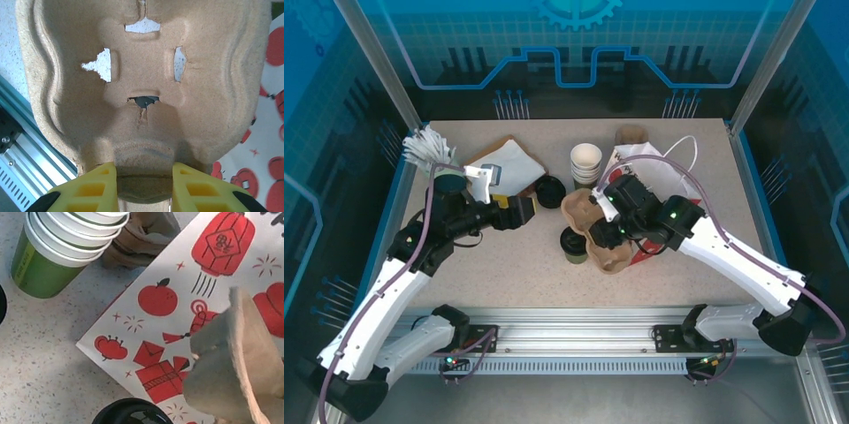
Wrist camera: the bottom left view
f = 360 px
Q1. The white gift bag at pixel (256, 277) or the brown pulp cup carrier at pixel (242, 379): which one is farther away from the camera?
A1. white gift bag

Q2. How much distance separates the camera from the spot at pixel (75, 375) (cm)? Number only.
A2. 42.0

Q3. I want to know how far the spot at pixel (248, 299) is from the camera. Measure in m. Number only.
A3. 0.210

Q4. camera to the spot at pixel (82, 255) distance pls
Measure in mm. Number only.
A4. 354

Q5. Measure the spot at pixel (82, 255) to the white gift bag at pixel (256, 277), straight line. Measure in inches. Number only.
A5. 6.6

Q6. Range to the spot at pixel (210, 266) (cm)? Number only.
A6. 29.1

